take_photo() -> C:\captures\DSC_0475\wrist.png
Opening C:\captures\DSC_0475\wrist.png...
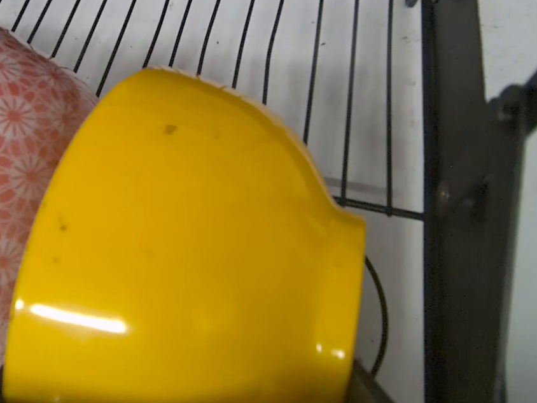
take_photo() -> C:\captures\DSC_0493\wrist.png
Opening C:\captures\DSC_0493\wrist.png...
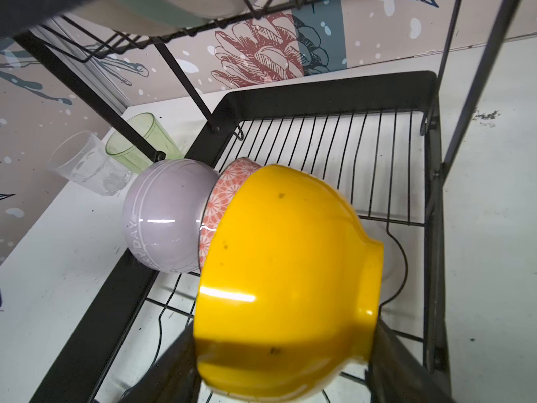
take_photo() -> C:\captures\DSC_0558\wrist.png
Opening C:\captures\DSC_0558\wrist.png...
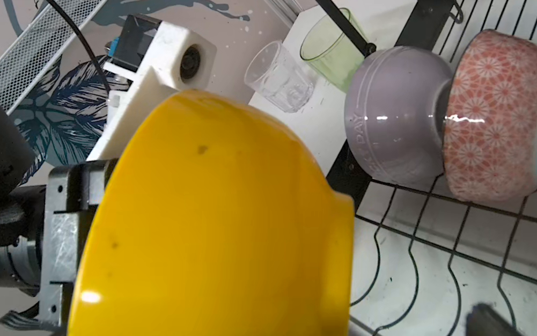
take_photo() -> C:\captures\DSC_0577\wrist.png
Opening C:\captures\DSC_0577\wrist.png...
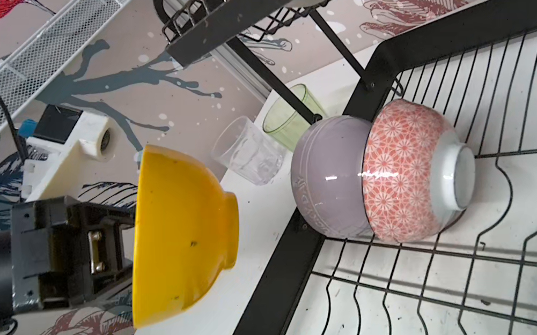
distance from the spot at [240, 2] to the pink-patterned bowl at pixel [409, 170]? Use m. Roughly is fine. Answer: About 0.14m.
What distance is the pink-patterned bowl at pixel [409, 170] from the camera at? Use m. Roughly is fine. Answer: It's about 0.24m away.
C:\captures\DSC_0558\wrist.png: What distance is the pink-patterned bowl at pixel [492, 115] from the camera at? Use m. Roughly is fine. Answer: The camera is 0.20m from the pink-patterned bowl at pixel [492, 115].
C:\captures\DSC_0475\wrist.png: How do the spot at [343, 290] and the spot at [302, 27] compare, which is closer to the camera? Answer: The spot at [343, 290] is closer.
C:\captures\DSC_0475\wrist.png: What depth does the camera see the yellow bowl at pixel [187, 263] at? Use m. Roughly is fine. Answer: It's roughly 0.08m from the lens.
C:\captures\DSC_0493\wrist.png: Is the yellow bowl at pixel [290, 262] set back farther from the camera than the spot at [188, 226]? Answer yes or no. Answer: No.
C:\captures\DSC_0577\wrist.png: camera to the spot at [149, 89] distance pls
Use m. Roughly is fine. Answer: 0.81m or so.
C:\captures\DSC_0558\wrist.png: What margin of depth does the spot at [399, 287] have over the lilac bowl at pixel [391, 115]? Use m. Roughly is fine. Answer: 0.05m behind.
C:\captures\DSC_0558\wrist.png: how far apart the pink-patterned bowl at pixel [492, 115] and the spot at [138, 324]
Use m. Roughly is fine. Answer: Looks like 0.21m.
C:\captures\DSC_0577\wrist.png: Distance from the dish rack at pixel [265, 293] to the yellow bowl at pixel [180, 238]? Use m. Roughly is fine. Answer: approx 0.15m
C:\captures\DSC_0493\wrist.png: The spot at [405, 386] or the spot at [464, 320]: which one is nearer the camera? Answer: The spot at [405, 386], it seems.
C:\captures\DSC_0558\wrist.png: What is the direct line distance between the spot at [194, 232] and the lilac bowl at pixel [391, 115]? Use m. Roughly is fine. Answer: Approximately 0.21m.
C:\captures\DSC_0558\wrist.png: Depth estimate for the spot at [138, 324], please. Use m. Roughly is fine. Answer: It's 0.08m away.
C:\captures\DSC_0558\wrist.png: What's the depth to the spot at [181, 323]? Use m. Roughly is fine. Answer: Its depth is about 0.08m.
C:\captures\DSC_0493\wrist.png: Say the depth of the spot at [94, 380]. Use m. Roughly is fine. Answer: Roughly 0.24m.
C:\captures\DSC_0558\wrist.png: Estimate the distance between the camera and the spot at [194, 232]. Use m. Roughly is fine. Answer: Looks like 0.08m.
